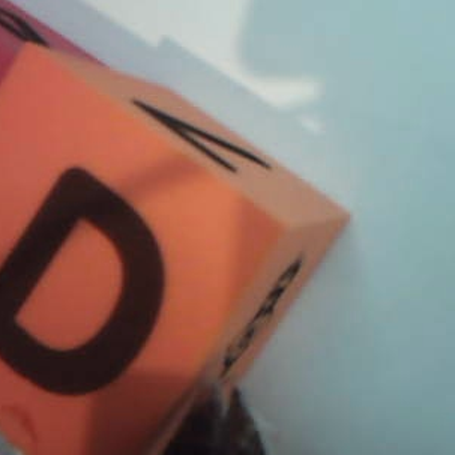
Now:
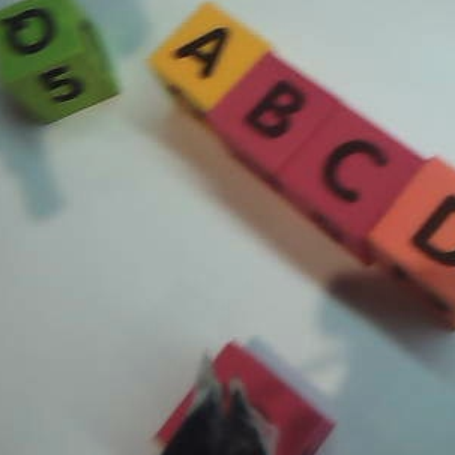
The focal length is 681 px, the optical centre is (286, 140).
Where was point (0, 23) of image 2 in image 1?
out of view
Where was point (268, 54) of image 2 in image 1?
out of view
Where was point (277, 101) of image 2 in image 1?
out of view
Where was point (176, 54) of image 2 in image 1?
out of view
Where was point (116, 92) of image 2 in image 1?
out of view
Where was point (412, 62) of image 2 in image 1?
out of view
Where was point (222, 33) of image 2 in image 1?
out of view
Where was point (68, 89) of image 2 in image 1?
out of view
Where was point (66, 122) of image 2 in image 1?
out of view
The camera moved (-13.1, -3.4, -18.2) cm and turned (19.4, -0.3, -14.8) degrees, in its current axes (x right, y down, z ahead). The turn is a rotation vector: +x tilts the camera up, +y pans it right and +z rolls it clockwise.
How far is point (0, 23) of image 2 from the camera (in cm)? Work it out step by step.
Match in image 1: out of view, so can't triangulate
Depth ≈ 39.4 cm
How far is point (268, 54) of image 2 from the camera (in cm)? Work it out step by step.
Match in image 1: out of view, so can't triangulate
Depth ≈ 35.2 cm
